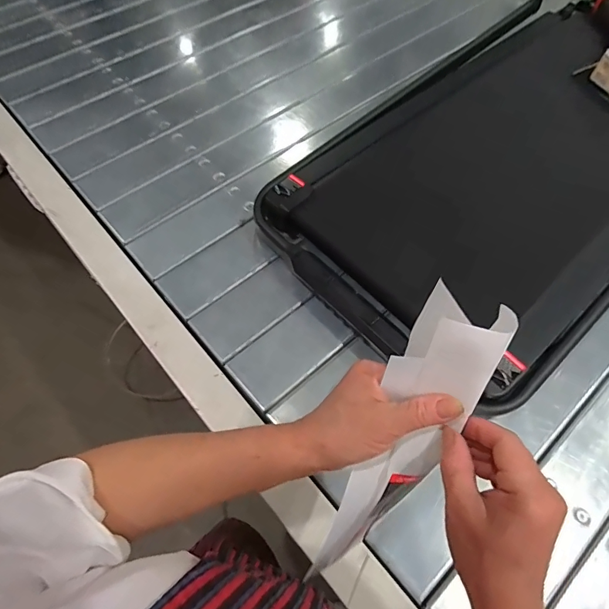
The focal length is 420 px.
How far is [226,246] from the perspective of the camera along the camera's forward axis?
0.770m

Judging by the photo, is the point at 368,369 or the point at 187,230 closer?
the point at 368,369

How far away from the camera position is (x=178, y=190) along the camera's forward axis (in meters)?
0.856

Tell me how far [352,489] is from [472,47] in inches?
42.33

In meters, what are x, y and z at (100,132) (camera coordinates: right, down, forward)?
(-0.444, -0.373, 0.915)

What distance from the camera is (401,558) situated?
0.520m

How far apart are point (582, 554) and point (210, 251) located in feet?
2.318

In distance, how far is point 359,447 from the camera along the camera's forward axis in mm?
284

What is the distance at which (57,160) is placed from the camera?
0.873 meters

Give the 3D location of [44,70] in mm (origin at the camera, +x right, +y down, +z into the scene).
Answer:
(-657, -592, 1064)

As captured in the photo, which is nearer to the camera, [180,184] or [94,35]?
[180,184]

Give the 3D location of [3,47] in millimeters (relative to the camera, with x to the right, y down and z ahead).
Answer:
(-823, -702, 1153)

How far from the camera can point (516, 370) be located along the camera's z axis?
0.574m

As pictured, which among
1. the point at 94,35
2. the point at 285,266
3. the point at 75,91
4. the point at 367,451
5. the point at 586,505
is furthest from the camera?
the point at 94,35

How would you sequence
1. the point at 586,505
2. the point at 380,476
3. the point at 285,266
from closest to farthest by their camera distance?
the point at 380,476, the point at 586,505, the point at 285,266

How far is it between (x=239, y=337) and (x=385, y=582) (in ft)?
1.271

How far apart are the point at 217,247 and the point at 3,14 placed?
1.112 meters

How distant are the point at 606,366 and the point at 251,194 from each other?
2.245ft

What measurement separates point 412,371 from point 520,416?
0.444 metres

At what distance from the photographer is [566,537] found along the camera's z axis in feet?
1.790

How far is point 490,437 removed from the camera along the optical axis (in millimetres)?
275

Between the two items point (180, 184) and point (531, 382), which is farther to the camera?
point (180, 184)

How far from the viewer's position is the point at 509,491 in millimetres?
246
